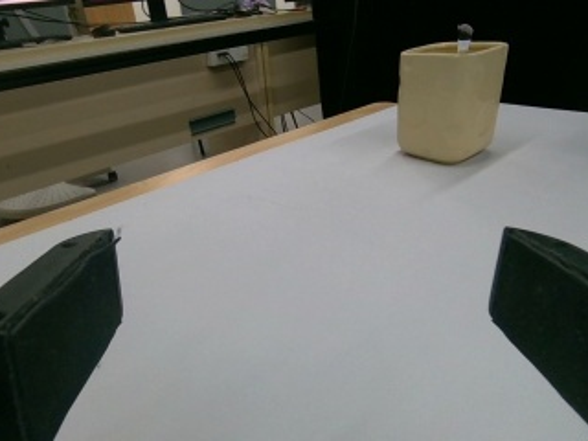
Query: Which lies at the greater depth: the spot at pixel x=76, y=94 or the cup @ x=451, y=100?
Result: The spot at pixel x=76, y=94 is farther.
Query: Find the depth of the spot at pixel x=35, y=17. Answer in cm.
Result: 162.7 centimetres or so.
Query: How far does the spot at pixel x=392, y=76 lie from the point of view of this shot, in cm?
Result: I'd estimate 139.0 centimetres.
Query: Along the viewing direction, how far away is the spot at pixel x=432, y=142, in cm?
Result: It's roughly 42.6 centimetres from the lens.
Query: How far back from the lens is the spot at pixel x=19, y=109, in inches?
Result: 45.0 inches.
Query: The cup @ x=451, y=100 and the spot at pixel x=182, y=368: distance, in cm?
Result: About 34.1 centimetres apart.
